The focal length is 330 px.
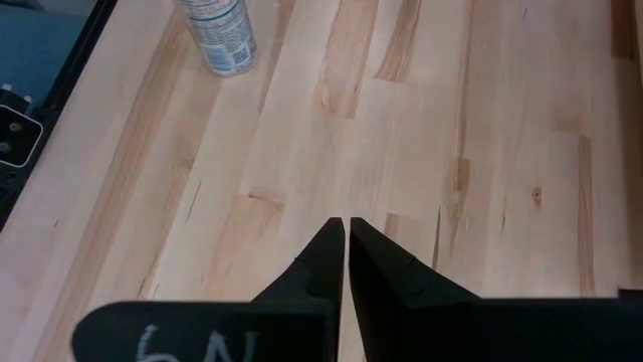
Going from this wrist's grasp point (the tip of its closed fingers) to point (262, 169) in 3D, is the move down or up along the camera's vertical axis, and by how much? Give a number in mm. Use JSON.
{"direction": "up", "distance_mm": 27}

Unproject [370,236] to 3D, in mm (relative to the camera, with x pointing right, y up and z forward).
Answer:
(14, -16, 88)

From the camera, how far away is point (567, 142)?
299 mm

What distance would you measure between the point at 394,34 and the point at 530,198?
0.204m

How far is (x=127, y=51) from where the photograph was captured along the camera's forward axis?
330 millimetres

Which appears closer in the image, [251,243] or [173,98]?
[251,243]

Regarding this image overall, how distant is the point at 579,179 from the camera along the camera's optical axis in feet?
0.948

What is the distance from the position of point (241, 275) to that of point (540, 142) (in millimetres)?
293

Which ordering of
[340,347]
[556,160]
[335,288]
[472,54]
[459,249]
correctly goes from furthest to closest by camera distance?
[472,54] > [556,160] > [459,249] > [340,347] > [335,288]

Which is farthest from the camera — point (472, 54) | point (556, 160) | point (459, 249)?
point (472, 54)

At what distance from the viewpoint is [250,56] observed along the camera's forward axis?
30.8 centimetres

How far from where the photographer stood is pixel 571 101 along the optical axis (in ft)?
1.021

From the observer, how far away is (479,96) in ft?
1.028

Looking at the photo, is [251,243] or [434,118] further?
[434,118]

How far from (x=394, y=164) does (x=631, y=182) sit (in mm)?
211

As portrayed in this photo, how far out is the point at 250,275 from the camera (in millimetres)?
267

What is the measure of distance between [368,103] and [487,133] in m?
0.115

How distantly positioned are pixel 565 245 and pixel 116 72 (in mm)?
444

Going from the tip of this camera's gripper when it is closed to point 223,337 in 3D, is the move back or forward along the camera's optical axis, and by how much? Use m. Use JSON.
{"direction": "back", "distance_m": 0.073}

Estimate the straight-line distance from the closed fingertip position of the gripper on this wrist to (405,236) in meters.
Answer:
0.180

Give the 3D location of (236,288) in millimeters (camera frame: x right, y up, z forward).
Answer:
(-67, -89, 264)

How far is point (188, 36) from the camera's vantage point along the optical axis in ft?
1.097

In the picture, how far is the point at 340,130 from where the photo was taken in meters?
0.303

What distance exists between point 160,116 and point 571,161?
1.257 ft

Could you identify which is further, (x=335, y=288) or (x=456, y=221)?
(x=456, y=221)

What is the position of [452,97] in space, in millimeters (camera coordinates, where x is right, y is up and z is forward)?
(129, 78, 313)

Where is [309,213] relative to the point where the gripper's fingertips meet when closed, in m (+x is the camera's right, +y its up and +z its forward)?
(-0.018, -0.012, 0.172)
